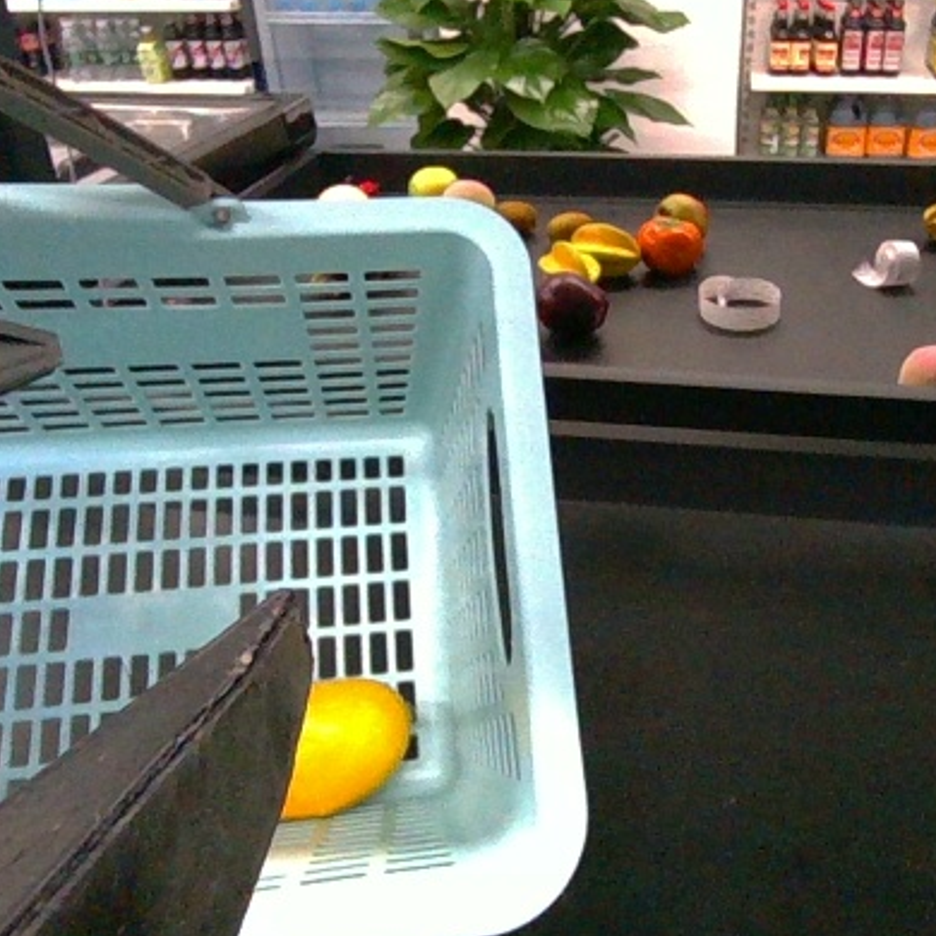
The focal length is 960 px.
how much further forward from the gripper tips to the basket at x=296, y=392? 37.0 centimeters
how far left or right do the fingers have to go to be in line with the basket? Left: 17.2 centimeters
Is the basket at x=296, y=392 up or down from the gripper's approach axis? Down
